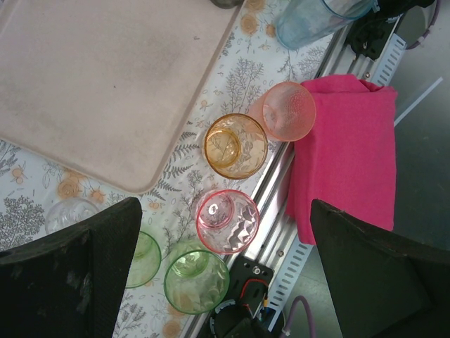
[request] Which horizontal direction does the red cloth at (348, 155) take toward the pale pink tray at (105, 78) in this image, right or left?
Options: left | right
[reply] left
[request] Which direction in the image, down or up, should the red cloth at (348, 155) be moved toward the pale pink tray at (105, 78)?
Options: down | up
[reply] up
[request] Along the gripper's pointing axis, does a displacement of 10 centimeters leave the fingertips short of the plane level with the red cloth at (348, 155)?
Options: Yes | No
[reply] Yes
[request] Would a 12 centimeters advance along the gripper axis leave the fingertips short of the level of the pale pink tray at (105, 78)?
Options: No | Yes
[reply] Yes
